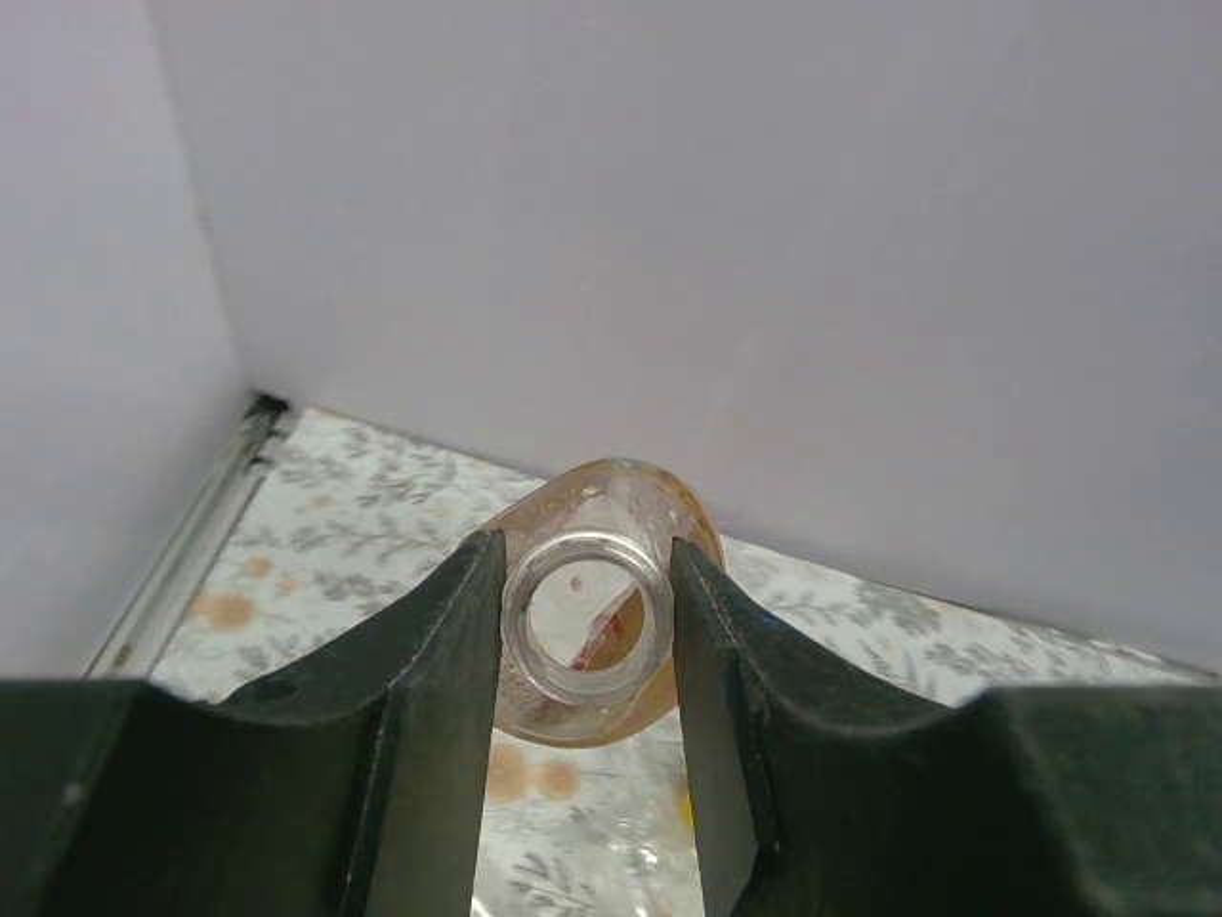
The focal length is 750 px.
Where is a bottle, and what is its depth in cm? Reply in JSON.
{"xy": [600, 524], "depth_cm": 15.6}
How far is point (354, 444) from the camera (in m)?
0.636
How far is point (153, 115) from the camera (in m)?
0.421
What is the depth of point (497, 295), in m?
0.511
